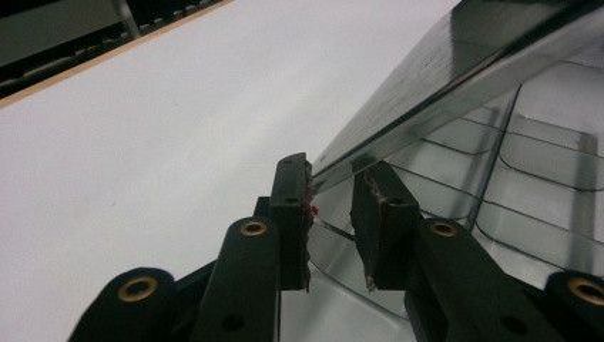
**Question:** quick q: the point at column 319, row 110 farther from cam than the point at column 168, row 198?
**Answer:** yes

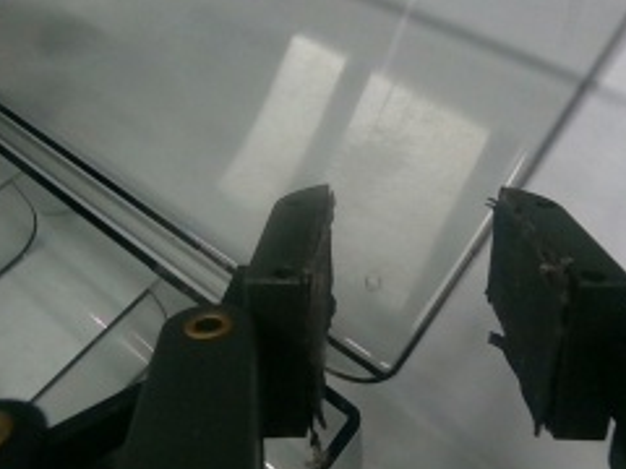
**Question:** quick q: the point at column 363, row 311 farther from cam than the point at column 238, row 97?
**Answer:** no

